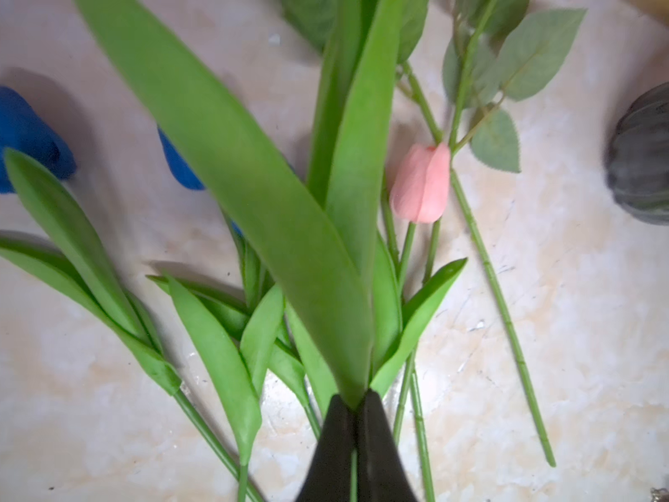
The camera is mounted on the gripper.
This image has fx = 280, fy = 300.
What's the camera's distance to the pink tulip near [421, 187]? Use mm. Approximately 152 mm.
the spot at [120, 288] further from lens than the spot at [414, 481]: No.
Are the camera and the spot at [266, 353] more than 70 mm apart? Yes.
